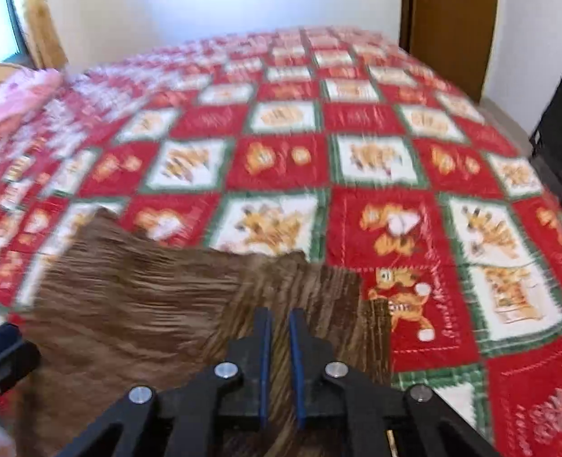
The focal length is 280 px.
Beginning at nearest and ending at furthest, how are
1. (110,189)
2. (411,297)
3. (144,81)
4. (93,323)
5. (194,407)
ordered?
1. (194,407)
2. (93,323)
3. (411,297)
4. (110,189)
5. (144,81)

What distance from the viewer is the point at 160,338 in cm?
12.0

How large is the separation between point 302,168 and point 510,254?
7.98 inches

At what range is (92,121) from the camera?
42.6 centimetres

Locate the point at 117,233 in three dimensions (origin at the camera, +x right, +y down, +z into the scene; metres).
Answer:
(-0.112, 0.002, 0.167)

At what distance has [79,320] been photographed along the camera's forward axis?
0.400 feet

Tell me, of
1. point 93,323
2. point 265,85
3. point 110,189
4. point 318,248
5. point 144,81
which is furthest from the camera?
point 144,81

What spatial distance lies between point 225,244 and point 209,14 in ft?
6.797

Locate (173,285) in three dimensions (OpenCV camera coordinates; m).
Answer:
(-0.059, 0.031, 0.141)

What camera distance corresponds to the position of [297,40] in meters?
0.682

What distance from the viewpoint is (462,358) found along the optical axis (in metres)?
0.124

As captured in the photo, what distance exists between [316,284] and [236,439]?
0.085 metres

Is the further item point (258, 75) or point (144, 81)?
point (144, 81)

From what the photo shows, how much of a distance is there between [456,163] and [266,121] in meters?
0.226

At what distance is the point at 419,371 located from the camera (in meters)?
0.125

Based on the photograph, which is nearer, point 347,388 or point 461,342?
point 347,388

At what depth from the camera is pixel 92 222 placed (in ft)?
0.585

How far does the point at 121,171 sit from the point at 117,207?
6.1cm

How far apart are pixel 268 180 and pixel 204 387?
0.202 metres

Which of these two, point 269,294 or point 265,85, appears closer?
point 269,294

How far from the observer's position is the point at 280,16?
5.078ft

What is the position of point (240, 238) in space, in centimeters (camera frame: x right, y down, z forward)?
(-3.0, 0.7, 20.5)

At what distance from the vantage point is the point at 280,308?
129mm
